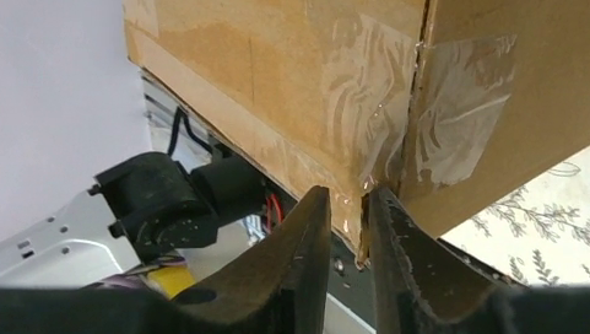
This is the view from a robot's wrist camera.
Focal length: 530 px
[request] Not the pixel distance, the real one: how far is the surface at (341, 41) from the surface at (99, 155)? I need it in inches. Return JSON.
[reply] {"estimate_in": 27.5}
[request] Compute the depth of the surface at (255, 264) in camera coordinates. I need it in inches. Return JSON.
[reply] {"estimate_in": 3.6}
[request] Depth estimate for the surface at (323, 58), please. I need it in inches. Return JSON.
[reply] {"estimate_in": 6.1}
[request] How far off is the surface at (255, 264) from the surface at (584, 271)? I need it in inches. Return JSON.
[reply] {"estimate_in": 10.0}
